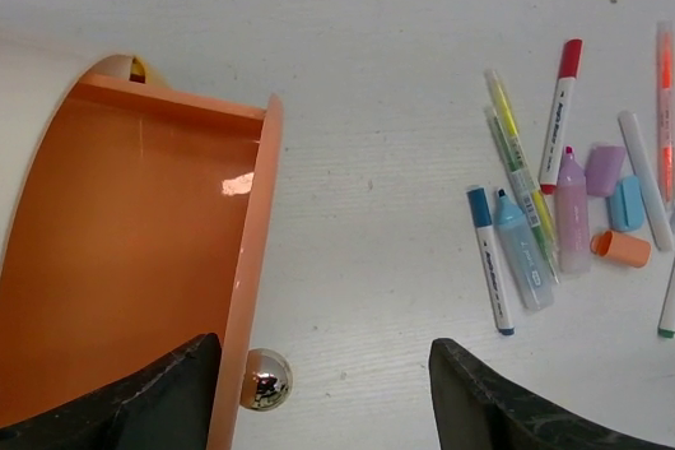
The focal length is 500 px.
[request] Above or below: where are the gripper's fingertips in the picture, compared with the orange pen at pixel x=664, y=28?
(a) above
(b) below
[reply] (b)
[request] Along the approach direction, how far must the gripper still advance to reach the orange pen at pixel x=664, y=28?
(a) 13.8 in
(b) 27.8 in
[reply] (a)
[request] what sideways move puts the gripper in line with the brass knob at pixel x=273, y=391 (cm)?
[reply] 1.9 cm left
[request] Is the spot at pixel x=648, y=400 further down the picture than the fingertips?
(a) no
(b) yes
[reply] (b)
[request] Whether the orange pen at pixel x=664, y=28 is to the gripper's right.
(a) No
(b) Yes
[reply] (b)
